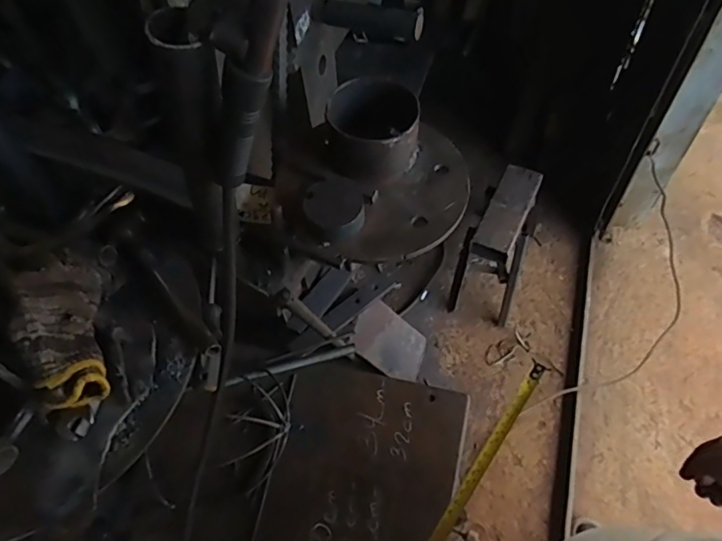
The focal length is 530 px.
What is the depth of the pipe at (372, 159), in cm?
65.3
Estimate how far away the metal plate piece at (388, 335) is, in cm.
132.5
